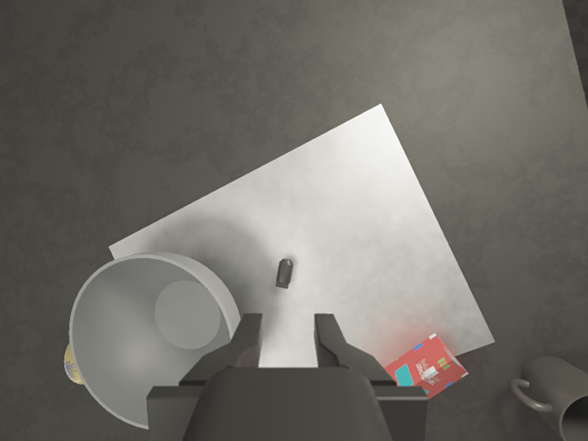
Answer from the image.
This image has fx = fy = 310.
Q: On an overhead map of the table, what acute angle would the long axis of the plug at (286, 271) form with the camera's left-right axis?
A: Approx. 80°.
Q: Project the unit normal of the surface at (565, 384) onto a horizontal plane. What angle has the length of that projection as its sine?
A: Approx. 89°.
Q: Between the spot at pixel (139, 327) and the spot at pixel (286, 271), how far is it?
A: Approx. 273 millimeters.
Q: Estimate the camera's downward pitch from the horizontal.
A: Approx. 80°.
